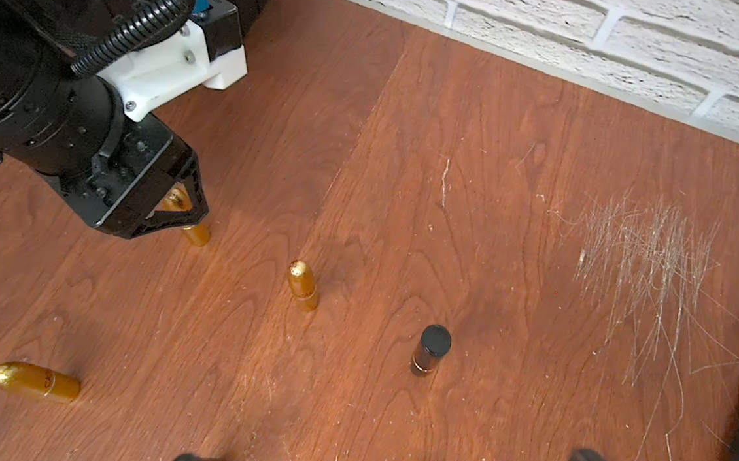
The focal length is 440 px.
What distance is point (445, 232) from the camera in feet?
1.341

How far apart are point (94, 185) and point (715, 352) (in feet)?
1.575

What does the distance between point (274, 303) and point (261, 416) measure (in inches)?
3.26

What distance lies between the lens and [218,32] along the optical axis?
0.266 m

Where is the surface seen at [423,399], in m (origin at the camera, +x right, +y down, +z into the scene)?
(0.043, 0.125, 0.348)

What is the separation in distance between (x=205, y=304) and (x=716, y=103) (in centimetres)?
56.6

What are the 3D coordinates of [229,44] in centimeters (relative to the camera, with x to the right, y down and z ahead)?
(-8.6, -10.8, 27.8)

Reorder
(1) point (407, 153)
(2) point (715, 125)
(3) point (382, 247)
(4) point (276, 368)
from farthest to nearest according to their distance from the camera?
1. (2) point (715, 125)
2. (1) point (407, 153)
3. (3) point (382, 247)
4. (4) point (276, 368)

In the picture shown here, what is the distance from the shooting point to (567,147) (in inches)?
17.75

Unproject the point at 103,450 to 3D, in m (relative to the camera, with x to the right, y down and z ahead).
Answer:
(-0.193, 0.150, 0.331)

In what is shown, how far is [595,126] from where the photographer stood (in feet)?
1.520

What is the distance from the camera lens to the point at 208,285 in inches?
15.10

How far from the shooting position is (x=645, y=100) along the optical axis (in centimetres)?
50.5

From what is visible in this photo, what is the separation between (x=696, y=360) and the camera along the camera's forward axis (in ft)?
1.191

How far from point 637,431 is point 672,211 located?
8.07 inches

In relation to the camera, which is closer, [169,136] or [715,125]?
[169,136]

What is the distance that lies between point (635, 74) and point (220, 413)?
532 millimetres

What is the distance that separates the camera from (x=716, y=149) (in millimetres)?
453

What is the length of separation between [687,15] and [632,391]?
0.342 meters

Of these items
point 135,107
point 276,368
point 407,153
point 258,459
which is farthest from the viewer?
point 407,153

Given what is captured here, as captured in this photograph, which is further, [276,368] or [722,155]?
[722,155]

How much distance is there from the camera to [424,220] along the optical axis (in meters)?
0.414

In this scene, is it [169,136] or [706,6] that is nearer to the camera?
[169,136]
